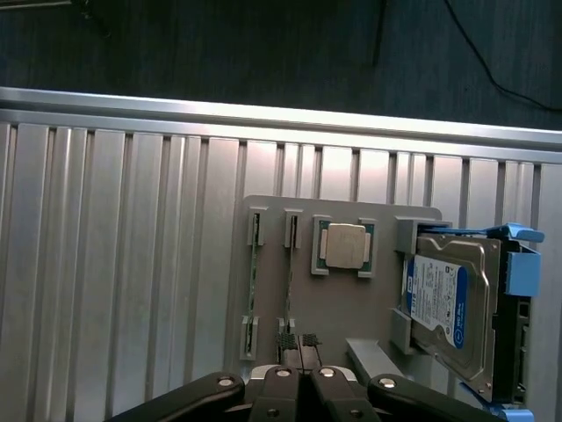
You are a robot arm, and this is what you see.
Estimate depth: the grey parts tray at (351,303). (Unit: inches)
The grey parts tray at (351,303) sits about 14.0in away.
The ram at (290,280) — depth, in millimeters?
About 347mm.
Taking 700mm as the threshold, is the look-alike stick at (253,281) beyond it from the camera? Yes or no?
no
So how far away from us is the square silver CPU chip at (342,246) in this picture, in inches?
13.5in from the camera.
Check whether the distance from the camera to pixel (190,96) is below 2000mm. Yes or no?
yes
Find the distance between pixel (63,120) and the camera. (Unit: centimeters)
35.6cm from the camera.
